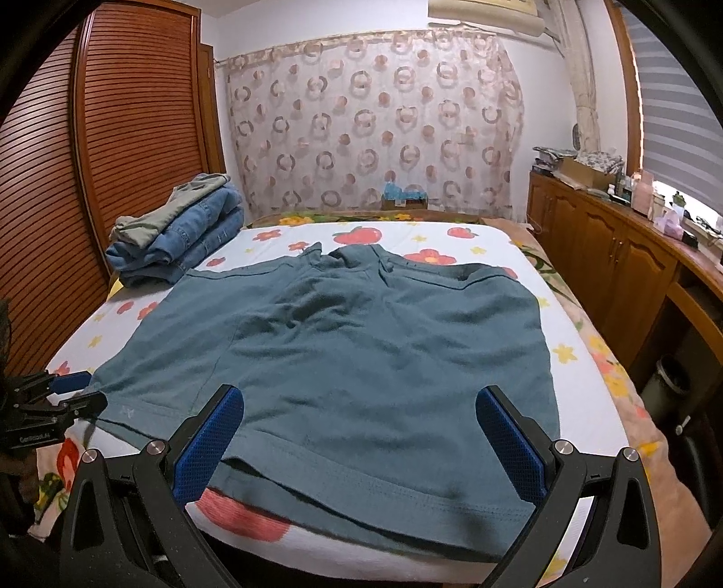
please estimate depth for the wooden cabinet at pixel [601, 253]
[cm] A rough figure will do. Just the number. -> 108
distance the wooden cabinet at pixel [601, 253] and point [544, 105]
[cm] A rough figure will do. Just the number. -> 128
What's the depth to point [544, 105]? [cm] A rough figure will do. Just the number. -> 142
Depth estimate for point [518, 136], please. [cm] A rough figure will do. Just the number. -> 160
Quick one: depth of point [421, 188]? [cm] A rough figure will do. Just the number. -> 195
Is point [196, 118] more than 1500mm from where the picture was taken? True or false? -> false
